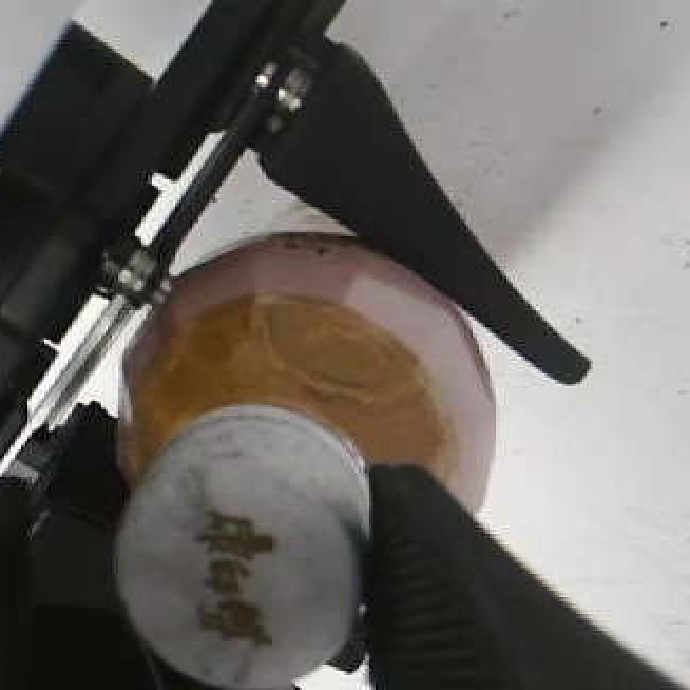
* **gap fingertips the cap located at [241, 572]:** 0.6cm.
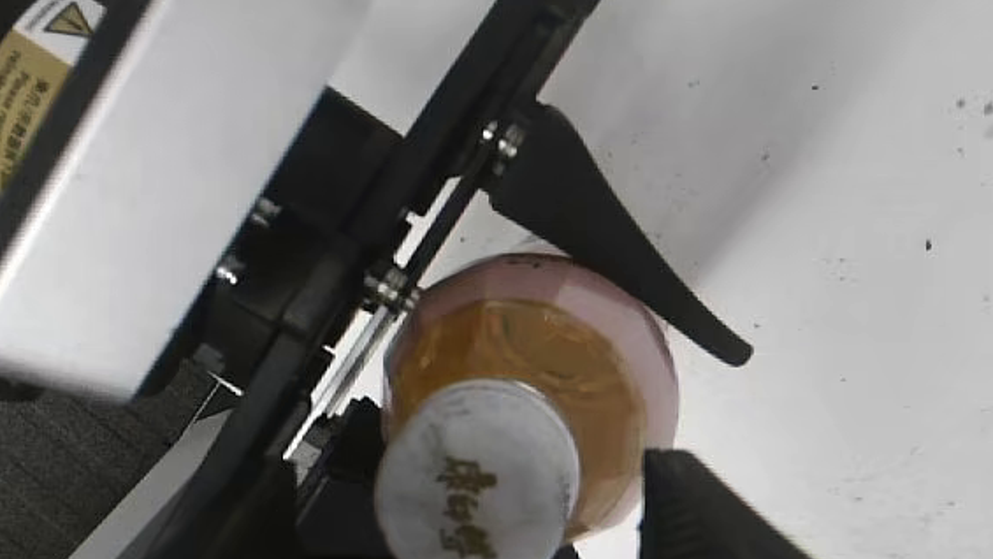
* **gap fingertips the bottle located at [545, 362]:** 5.0cm.
